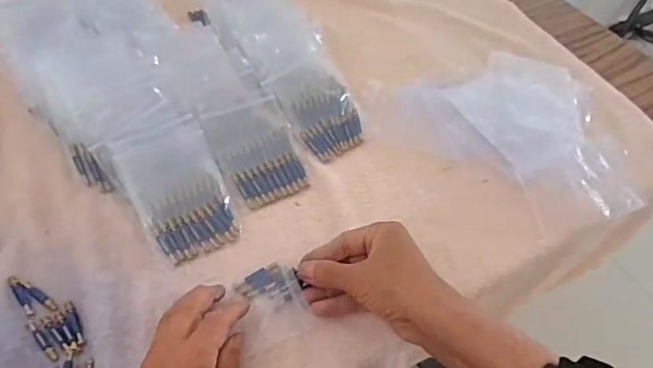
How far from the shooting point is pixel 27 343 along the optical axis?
0.389 metres

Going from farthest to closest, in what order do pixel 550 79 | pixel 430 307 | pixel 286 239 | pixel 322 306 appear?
pixel 550 79
pixel 286 239
pixel 322 306
pixel 430 307

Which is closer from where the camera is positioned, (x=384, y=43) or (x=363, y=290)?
(x=363, y=290)

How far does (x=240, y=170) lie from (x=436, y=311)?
23.8 cm

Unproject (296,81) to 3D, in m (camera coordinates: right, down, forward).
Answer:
(-0.031, -0.105, 0.540)

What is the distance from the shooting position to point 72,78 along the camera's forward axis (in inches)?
18.78

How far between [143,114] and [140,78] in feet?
0.122

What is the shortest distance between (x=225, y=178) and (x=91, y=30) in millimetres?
218

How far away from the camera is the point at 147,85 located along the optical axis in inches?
19.06

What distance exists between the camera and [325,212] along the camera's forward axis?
0.478 metres

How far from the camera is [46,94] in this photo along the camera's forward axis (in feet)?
1.603

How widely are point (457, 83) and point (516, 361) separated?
1.118 feet

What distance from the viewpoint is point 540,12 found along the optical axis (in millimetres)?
692

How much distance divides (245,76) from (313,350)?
282 mm

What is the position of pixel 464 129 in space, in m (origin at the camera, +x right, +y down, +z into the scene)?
(0.140, -0.056, 0.533)

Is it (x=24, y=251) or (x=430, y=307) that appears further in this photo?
(x=24, y=251)

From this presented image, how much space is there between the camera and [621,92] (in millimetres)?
591

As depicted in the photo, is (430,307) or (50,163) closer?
(430,307)

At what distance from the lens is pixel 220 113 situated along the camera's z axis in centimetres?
50.4

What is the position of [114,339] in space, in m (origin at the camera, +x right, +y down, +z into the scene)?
(-0.159, 0.116, 0.393)

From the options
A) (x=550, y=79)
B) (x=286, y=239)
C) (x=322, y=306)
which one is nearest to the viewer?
(x=322, y=306)

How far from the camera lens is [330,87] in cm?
55.3

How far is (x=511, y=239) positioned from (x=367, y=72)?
244 mm
